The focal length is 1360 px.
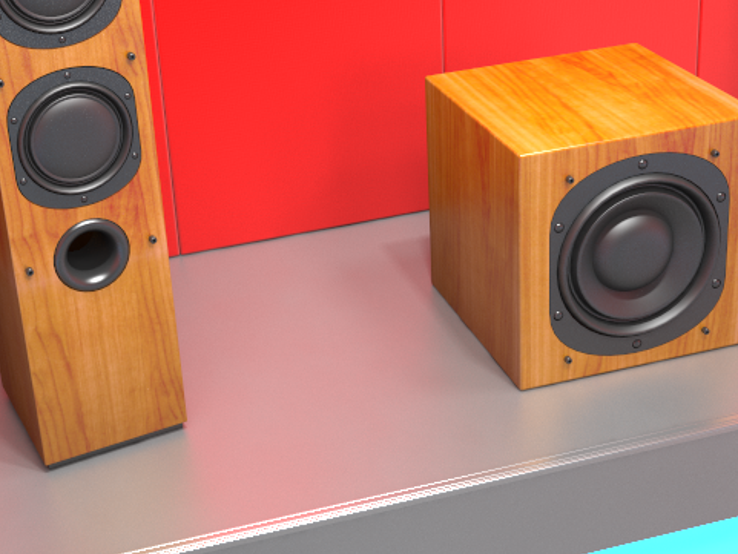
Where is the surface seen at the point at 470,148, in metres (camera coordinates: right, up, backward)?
(0.14, 0.18, -1.95)

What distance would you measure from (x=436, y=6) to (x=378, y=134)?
246 millimetres

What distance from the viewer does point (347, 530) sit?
1730mm

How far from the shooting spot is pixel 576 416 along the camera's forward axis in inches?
74.5

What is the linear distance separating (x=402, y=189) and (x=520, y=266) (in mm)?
633

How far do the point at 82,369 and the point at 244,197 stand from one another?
0.66 meters

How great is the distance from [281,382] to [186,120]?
528mm

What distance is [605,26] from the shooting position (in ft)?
8.03

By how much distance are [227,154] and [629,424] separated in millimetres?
842

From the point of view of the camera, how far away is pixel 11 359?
73.1 inches

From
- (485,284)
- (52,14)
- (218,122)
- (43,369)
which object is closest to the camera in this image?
(52,14)

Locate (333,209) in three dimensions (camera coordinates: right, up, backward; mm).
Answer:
(-63, 121, -2430)

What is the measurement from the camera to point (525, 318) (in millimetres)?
1899

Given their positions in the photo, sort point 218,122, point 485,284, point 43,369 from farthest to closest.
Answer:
point 218,122 > point 485,284 > point 43,369

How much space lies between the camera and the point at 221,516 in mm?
1726

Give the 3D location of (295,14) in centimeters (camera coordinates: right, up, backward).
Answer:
(-12, 44, -225)

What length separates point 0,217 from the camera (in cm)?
167

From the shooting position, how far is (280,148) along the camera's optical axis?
2.35 meters

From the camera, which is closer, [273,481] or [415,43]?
[273,481]

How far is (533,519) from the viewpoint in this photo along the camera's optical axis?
182 centimetres

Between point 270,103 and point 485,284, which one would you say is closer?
point 485,284

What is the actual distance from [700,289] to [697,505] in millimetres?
297

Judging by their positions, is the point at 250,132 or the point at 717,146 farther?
the point at 250,132
